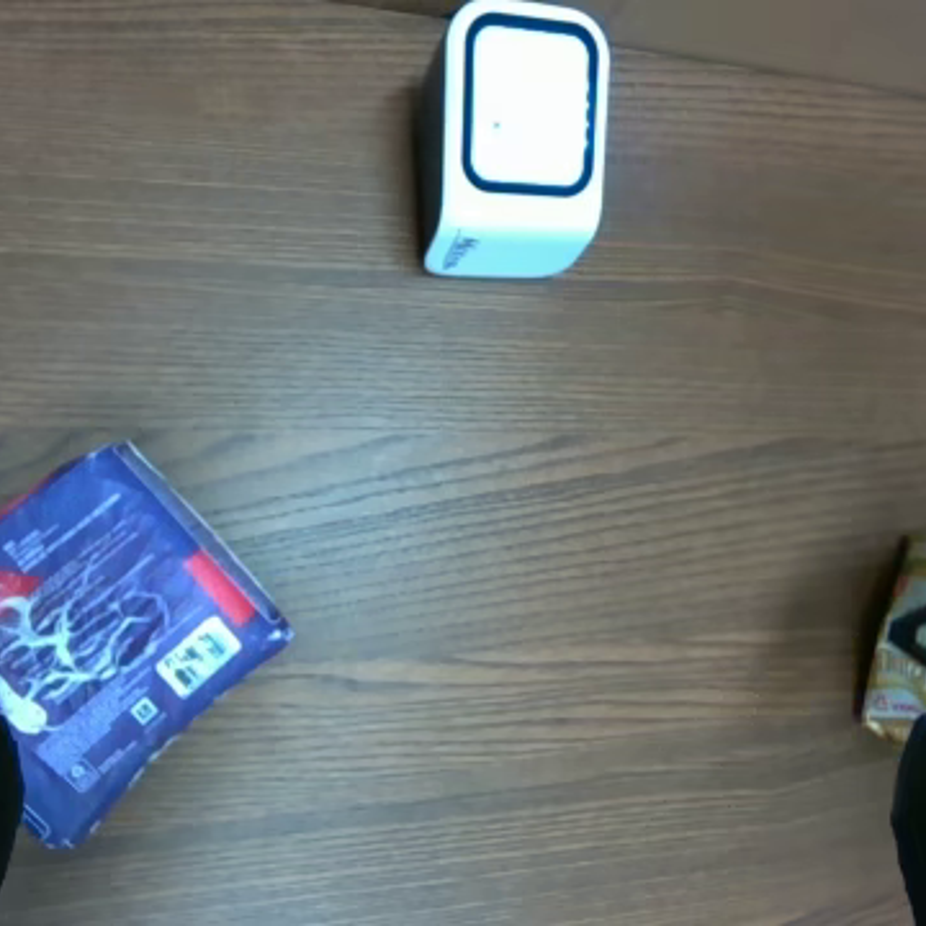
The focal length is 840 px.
- forward gap from fingertips along the gripper's axis to the small white scanner: 38.4cm
- the small white scanner horizontal offset from tool tip: Right: 3.2cm
- Cam view up-or-down from the gripper's centerline for the small white scanner: Up
